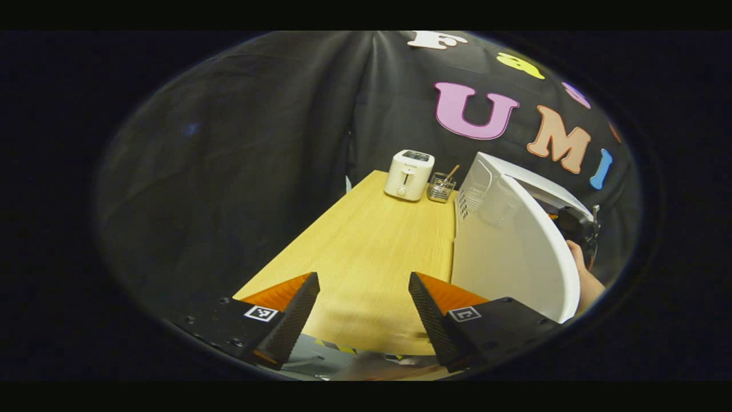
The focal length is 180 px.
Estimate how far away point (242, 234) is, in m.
0.423
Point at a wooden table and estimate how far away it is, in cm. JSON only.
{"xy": [366, 252], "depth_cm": 36.8}
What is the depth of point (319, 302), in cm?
25.4
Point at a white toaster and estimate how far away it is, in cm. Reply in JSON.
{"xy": [409, 174], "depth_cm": 51.1}
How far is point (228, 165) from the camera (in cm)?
31.5
